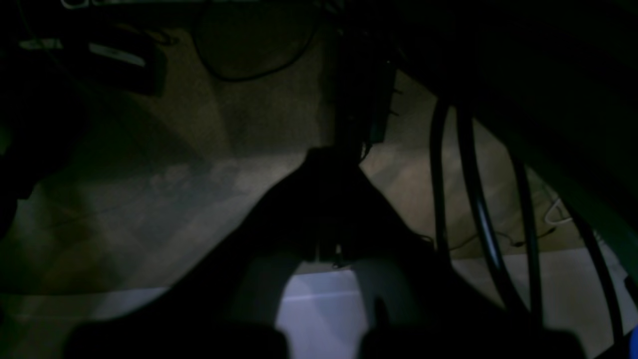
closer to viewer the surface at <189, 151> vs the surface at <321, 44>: The surface at <321, 44>
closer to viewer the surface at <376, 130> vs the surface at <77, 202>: The surface at <376, 130>
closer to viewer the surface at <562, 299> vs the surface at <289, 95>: The surface at <289, 95>
